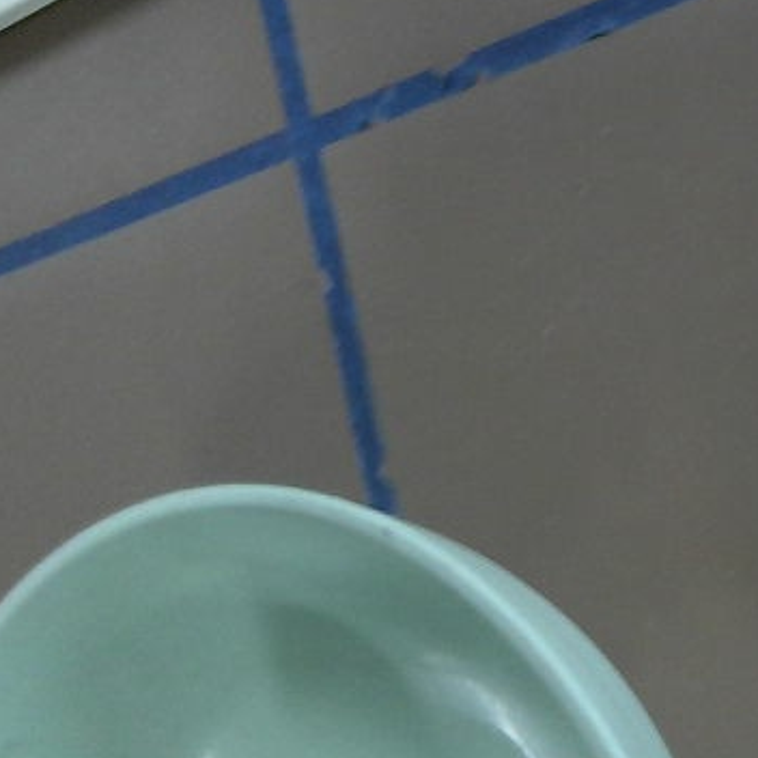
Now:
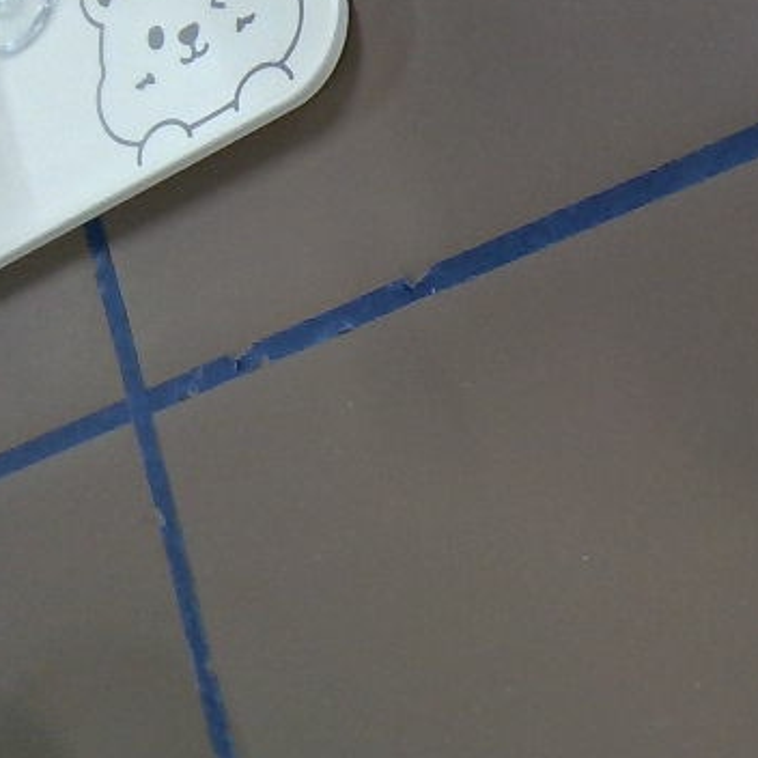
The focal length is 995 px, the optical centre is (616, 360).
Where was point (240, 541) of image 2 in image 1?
[434, 311]
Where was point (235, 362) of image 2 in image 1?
[442, 79]
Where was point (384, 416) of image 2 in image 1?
[653, 145]
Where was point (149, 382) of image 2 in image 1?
[319, 107]
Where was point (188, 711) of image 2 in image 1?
hidden
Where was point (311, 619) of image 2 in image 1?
[530, 412]
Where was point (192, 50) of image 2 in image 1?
out of view
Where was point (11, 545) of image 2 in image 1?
[120, 318]
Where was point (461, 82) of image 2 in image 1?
out of view
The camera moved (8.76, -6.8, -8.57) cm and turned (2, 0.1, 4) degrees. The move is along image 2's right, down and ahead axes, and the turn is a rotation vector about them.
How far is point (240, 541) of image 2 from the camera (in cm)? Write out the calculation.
In image 1: (434, 311)
Lens distortion: small
Corrected for the turn = (434, 311) rotated by (-2, -0.1, -4) degrees = (431, 359)
Disparity in x = 431 - 240 = 191 px
Pixels from centre = 431 - 616 = -185 px
Depth = (focal length * move right - pixels from centre * move ahead) / disparity = (995 * 8.76 - (-185) * (-8.57)) / 191 = (8716.2 - 1585.45) / 191 = 7130.75 / 191 = 37.3 cm
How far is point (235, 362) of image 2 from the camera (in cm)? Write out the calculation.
In image 1: (442, 79)
Lens distortion: small
Corrected for the turn = (442, 79) rotated by (-2, -0.1, -4) degrees = (424, 129)
Disparity in y = 129 - 362 = -233 px
Pixels from centre = 129 - 360 = -231 px
Depth = (focal length * move down - pixels from centre * move ahead) / disparity = (995 * (-6.8) - (-231) * (-8.57)) / (-233) = (-6766 - 1979.67) / (-233) = -8745.67 / (-233) = 37.5 cm
